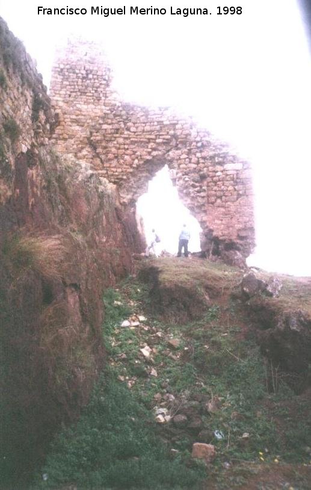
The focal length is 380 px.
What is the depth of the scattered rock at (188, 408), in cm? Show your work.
Opposite edges: (179, 409), (200, 409)
Real size ≈ 27.2 cm
Apparent size = 200 - 179 = 21 px
Depth = focal length · real size / apparent size = 380 · 27.2 / 21 = 492.2 cm
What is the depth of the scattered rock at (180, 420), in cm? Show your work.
Opposite edges: (172, 419), (187, 419)
Real size ≈ 18.5 cm
Apparent size = 187 - 172 = 15 px
Depth = focal length · real size / apparent size = 380 · 18.5 / 15 = 468.7 cm
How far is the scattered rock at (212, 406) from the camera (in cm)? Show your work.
Opposite edges: (212, 397), (212, 413)
Real size ≈ 19.3 cm
Apparent size = 413 - 397 = 16 px
Depth = focal length · real size / apparent size = 380 · 19.3 / 16 = 458.4 cm
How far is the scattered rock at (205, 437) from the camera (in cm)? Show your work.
Opposite edges: (198, 436), (213, 436)
Real size ≈ 17.8 cm
Apparent size = 213 - 198 = 15 px
Depth = focal length · real size / apparent size = 380 · 17.8 / 15 = 450.9 cm
